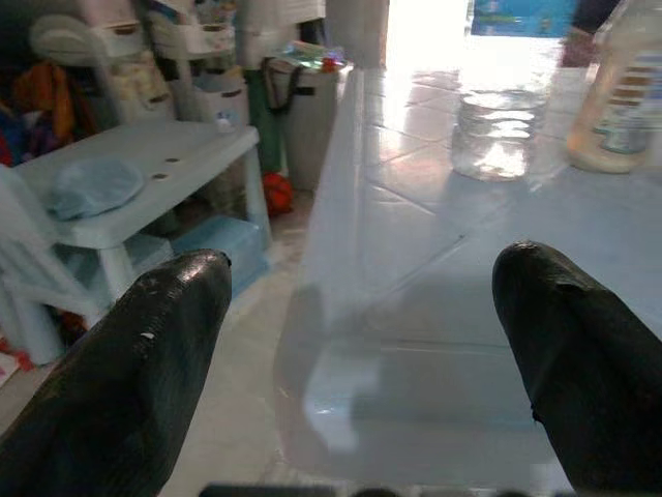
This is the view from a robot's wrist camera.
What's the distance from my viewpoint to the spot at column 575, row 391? About 2.7 in from the camera.
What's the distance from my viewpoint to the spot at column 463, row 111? About 11.8 in from the camera.
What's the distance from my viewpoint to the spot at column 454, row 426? About 5.6 in from the camera.
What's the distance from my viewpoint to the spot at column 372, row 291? About 7.9 in from the camera.
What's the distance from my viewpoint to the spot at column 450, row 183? About 12.0 in from the camera.
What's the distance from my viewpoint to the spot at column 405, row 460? About 5.8 in from the camera.
